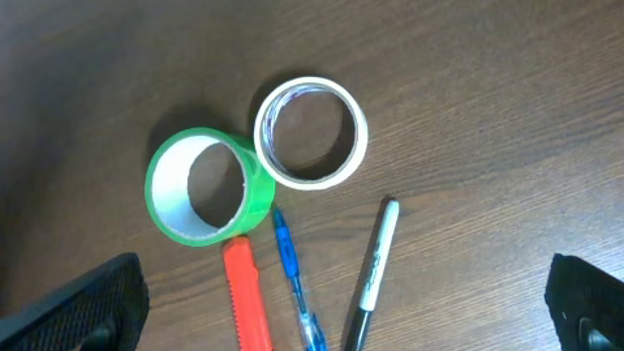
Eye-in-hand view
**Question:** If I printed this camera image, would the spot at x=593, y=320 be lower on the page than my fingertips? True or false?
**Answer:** True.

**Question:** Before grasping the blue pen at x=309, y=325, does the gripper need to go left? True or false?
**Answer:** True.

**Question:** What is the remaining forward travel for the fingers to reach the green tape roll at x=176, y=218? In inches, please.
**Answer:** 8.0 inches.

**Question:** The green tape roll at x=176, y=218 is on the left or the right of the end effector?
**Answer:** Left.

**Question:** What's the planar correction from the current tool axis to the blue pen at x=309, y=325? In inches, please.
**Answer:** 1.3 inches to the left / 8.6 inches down.

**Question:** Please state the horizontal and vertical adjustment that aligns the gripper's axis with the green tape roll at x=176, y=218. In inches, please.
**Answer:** 5.6 inches to the left / 5.6 inches down.

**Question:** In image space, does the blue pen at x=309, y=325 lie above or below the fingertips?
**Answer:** Below.

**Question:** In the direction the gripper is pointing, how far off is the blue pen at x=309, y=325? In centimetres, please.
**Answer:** 16.7 centimetres.

